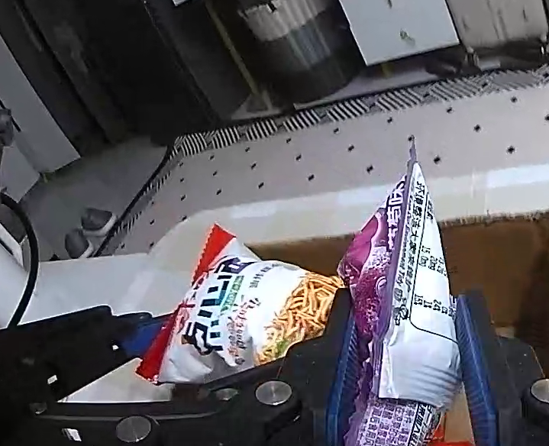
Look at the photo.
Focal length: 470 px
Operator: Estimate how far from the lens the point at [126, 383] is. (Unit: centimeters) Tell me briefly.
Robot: The point at [126, 383] appears at a camera distance of 45.7 centimeters.
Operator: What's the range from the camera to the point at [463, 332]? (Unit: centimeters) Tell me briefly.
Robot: Looking through the camera, the point at [463, 332] is about 9.7 centimeters away.
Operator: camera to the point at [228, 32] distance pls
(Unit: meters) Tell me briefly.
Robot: The camera sees the point at [228, 32] at a depth of 1.958 meters.
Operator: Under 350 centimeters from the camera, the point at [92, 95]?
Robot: yes
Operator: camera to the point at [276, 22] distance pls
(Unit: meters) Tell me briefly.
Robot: The point at [276, 22] appears at a camera distance of 1.704 meters.
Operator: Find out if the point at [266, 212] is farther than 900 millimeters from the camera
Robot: no
